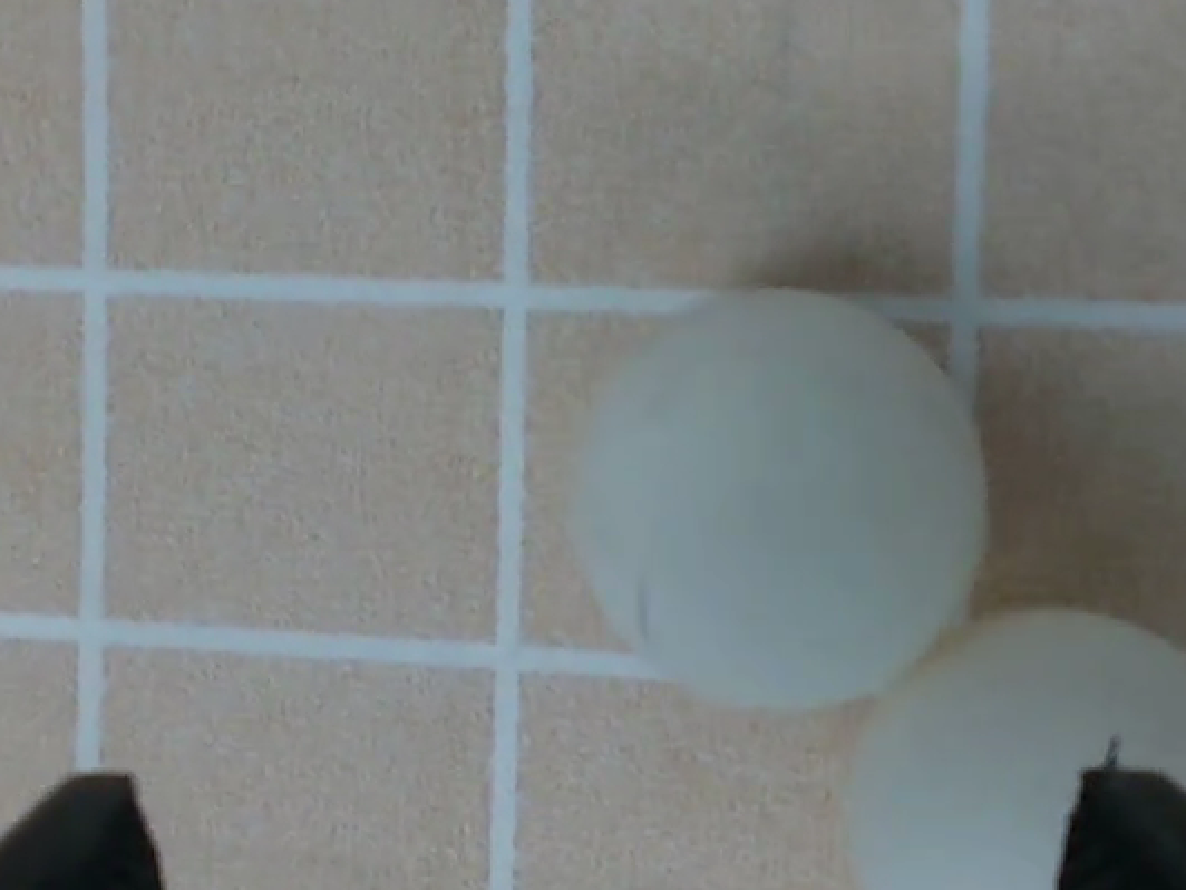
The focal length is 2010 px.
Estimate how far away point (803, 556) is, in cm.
17.5
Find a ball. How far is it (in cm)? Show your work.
Position in the image: (785, 478)
Edge pixels: (634, 650), (929, 355)
Size in the image = √((929 − 634)² + (650 − 355)²) = 417 px
Physical size ≈ 3.8 cm
Distance = focal length × physical size / size in the image = 2010 × 3.8 / 417 = 18.3 cm
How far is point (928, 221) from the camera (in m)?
0.207
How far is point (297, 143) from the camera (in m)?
0.217
